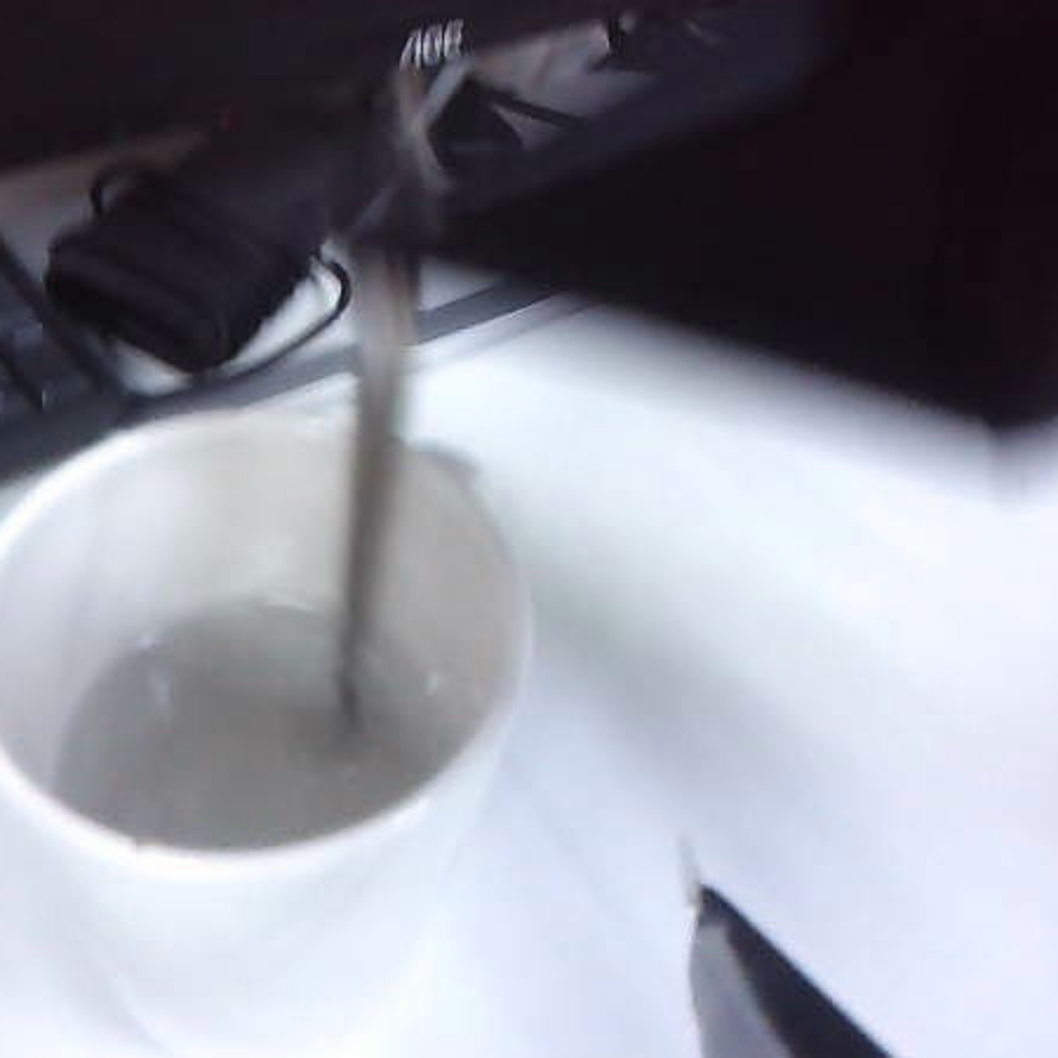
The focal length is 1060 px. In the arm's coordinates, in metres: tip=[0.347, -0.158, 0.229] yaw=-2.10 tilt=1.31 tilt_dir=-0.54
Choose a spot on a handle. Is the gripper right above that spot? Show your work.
Handle: at (377, 494)
Going straight down, the gripper lands: below the picture
Error right in the picture ≈ 0.008 m
Error up in the picture ≈ 0.093 m
Picture right, in the arm's axes = (cos(yaw), sin(yaw)) = (cos(-2.10), sin(-2.10)) = (-0.505, -0.863)
Picture up, in the arm's axes = (-sin(yaw), cos(yaw)) = (0.863, -0.505)
Move = error right × picture right + error up × picture up = 0.008 × (-0.505, -0.863) + 0.093 × (0.863, -0.505) = (0.076, -0.054) m
Goal = tip + move = (0.347, -0.158) + (0.076, -0.054) = (0.423, -0.212) m
Distance to move = √(0.076² + (-0.054)²) = 0.093 m
Lined up (within 0.02 m)? 0.093 ≥ 0.02, so no
